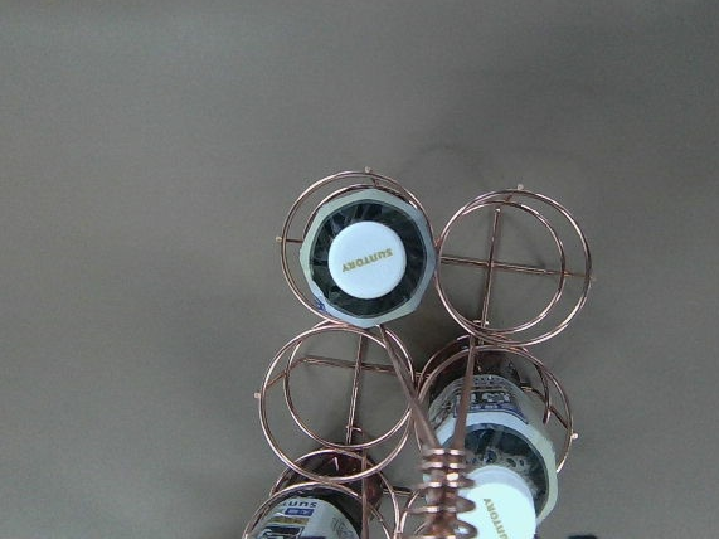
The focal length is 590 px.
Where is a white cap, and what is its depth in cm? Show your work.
Pixel: (368, 252)
Opposite edges: (332, 277), (402, 242)
Size in the image = √((402 − 332)² + (277 − 242)²) = 78 px
Real size ≈ 3.3 cm
Distance = focal length × real size ÷ size in the image = 590 × 3.3 ÷ 78 = 25.0 cm
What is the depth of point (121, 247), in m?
0.448
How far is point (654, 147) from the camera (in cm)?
43.5
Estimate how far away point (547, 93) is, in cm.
43.9
